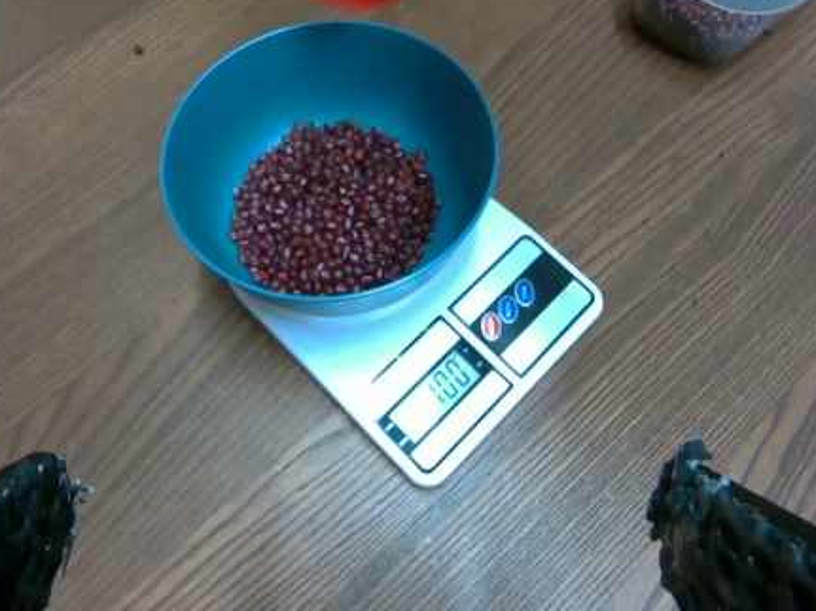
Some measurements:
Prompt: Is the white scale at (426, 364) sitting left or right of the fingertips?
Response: right

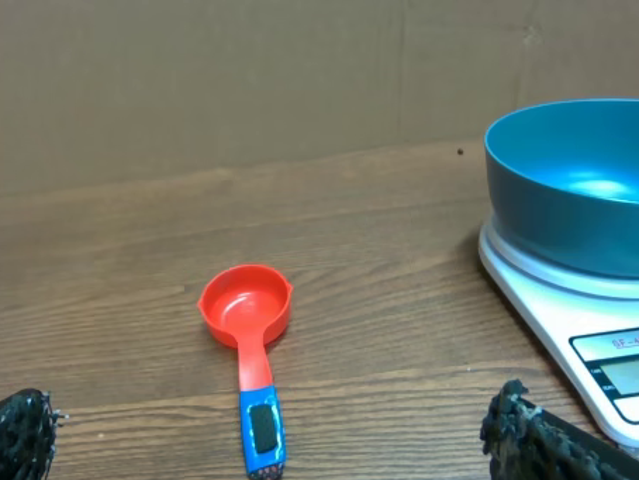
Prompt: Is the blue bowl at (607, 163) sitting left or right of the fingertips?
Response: right

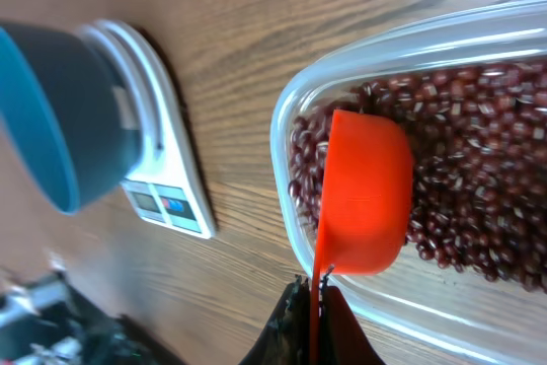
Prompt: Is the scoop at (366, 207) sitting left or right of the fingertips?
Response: right

